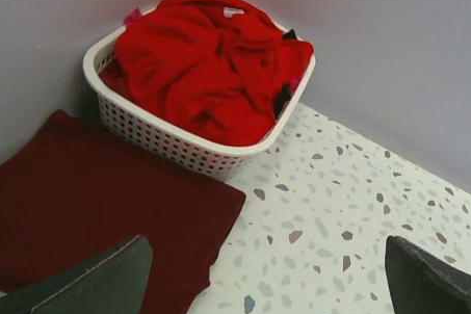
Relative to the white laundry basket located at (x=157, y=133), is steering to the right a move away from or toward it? Away from.
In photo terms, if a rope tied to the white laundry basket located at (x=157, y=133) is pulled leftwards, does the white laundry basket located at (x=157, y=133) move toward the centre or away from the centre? Away from the centre.
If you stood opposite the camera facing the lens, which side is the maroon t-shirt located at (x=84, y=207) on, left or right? Right.
